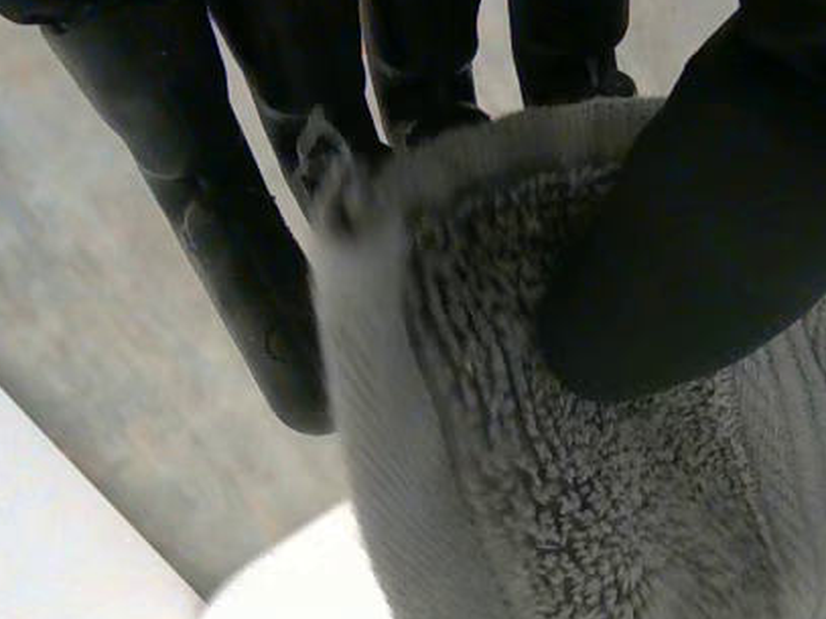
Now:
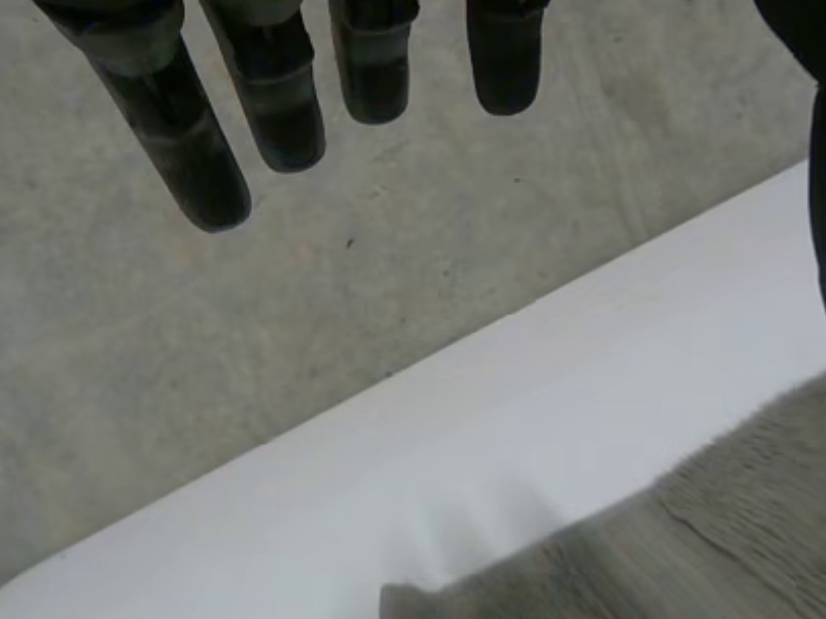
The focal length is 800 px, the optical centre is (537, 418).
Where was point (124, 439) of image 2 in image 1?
[307, 460]
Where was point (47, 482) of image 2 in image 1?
[254, 497]
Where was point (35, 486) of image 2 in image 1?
[245, 501]
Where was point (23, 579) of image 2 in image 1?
[244, 573]
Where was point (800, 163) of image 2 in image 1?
out of view
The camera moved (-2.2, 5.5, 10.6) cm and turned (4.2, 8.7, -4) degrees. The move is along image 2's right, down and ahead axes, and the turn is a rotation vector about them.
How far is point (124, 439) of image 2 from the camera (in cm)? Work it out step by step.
In image 1: (307, 460)
Lens distortion: small
With the camera's turn undone = (307, 460) rotated by (-4.2, -8.7, 4) degrees = (162, 502)
Shift in y = 502 - 439 = 63 px
Pixels from centre = 502 - 418 = 84 px
Depth = (focal length · move down - pixels from centre · move ahead) / shift = (800 · 5.5 - 84 · 10.6) / 63 = (4400 - 890.4) / 63 = 3509.6 / 63 = 55.7 cm
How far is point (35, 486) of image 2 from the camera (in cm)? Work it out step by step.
In image 1: (245, 501)
Lens distortion: small
With the camera's turn undone = (245, 501) rotated by (-4.2, -8.7, 4) degrees = (86, 542)
Shift in y = 542 - 486 = 56 px
Pixels from centre = 542 - 418 = 124 px
Depth = (focal length · move down - pixels from centre · move ahead) / shift = (800 · 5.5 - 124 · 10.6) / 56 = (4400 - 1314.4) / 56 = 3085.6 / 56 = 55.1 cm
